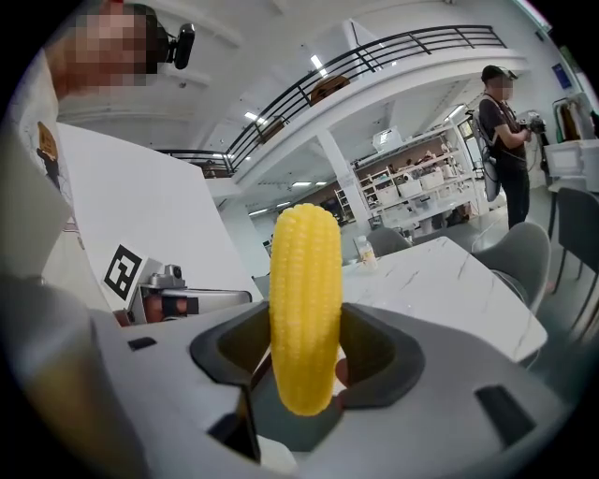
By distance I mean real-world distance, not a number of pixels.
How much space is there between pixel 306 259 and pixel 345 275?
0.73 meters

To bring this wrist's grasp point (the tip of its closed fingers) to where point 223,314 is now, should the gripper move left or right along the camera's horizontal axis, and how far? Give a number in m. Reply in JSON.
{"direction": "left", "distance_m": 0.046}

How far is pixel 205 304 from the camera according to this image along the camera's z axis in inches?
5.07

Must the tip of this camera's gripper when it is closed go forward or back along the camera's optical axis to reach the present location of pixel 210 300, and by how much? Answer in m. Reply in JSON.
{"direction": "forward", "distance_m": 0.026}

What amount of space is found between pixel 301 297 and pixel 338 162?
252.7 cm

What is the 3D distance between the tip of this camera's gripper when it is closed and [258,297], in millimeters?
1285

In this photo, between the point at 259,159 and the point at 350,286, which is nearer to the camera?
the point at 350,286

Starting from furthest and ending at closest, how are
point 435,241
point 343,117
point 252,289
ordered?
1. point 343,117
2. point 252,289
3. point 435,241

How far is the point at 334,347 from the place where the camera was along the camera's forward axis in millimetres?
101

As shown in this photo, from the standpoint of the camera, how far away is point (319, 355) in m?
0.10

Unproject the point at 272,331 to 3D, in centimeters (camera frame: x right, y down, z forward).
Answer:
(-2.5, 7.9, 10.2)

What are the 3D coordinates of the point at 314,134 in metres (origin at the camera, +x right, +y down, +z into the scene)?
(0.180, -1.778, 2.155)

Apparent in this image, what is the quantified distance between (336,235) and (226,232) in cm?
130.7

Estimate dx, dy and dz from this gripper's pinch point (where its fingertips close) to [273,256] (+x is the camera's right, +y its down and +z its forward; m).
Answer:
(-0.017, -0.036, 0.005)

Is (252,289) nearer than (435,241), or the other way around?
(435,241)

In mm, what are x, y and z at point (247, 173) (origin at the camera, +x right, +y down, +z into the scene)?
(-1333, -1486, 3072)

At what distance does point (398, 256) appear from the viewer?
2.205 feet

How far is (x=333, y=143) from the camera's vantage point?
212.6 cm

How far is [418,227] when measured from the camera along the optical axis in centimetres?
225.4

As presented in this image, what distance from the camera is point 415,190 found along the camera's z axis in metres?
1.82

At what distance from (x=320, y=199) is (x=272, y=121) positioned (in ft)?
13.15

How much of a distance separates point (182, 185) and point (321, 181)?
532.0 centimetres

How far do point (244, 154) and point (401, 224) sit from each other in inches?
160.49

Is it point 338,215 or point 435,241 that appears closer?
point 435,241

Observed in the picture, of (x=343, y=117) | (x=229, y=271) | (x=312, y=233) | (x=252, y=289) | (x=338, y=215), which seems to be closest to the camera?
(x=312, y=233)

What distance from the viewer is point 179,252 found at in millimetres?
764

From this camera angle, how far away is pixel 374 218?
2151 mm
